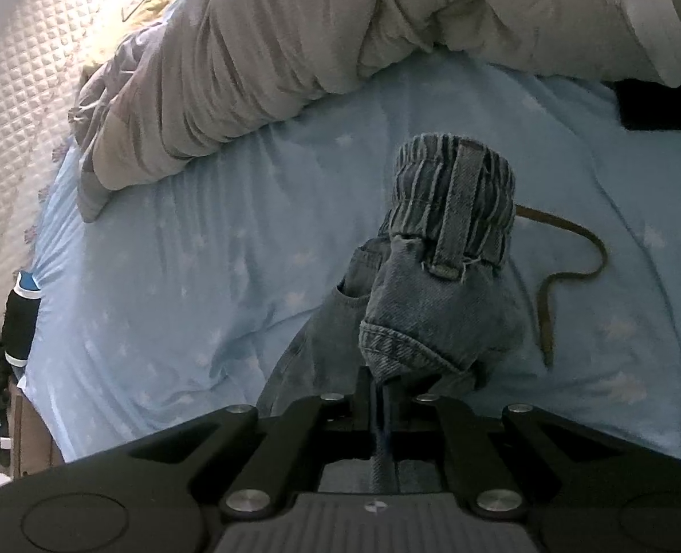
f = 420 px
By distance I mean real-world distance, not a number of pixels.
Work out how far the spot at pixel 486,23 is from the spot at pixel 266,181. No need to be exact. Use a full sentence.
The actual distance between the spot at pixel 486,23 and the spot at pixel 266,181 is close to 36 cm.

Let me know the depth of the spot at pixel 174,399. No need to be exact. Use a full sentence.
Relative to the camera, the spot at pixel 174,399 sits at a depth of 62 cm.

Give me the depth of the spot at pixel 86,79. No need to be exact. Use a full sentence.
Along the camera's viewing axis, the spot at pixel 86,79 is 123 cm out.

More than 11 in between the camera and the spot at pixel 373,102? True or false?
true

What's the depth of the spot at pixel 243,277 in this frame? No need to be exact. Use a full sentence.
Relative to the camera, the spot at pixel 243,277 sits at a depth of 58 cm.

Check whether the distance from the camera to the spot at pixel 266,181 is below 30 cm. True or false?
false

